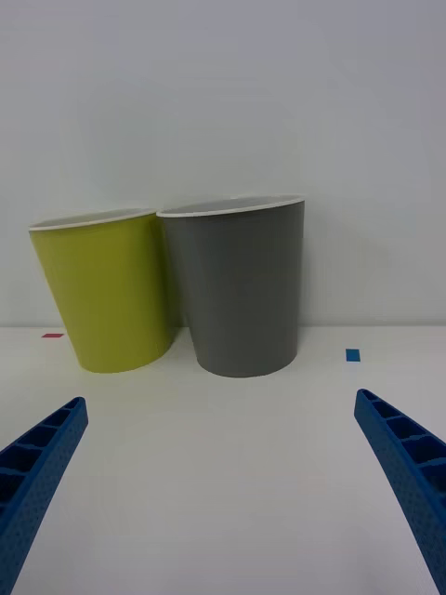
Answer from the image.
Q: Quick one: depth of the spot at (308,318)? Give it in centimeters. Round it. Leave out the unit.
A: 64
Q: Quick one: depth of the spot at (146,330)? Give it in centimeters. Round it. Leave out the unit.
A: 55
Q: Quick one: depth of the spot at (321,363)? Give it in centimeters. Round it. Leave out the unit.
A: 51
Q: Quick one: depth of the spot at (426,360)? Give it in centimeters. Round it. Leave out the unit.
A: 49
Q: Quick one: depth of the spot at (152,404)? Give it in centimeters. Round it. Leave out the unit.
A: 47
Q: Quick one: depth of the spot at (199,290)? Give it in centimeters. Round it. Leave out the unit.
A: 47
